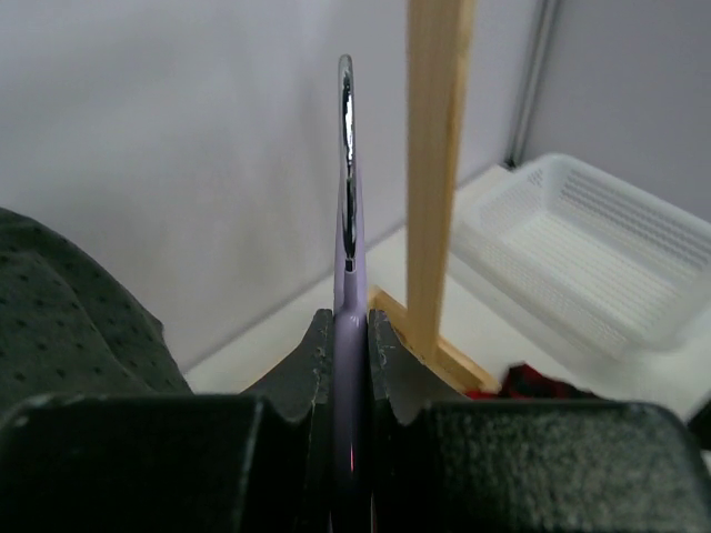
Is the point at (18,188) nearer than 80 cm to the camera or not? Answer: Yes.
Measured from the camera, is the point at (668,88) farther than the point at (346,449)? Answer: Yes.
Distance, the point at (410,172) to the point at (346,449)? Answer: 33.2 cm.
